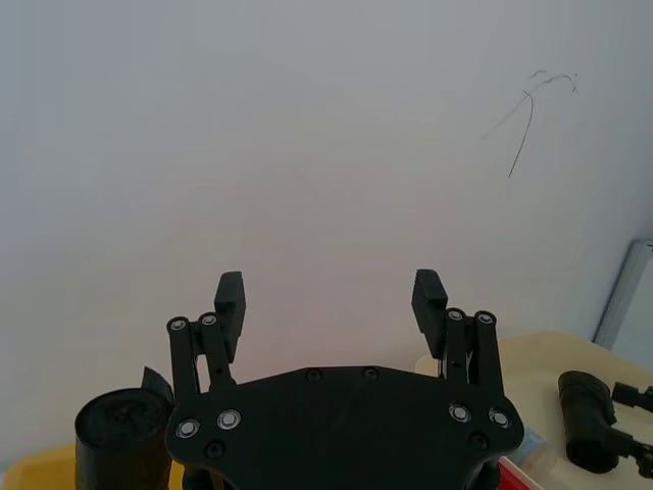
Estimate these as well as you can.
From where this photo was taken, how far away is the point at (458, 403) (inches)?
Approx. 4.1 inches.
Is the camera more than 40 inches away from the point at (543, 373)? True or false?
False.
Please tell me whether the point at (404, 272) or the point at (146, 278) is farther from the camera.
The point at (404, 272).
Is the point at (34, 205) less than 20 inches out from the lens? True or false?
True.
